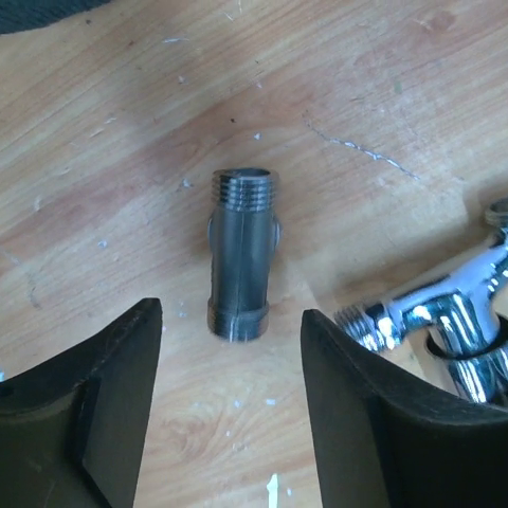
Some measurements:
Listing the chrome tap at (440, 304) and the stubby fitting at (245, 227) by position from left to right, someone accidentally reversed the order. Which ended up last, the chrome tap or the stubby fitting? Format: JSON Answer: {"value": "the stubby fitting"}
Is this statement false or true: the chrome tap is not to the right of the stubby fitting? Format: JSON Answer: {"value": "false"}
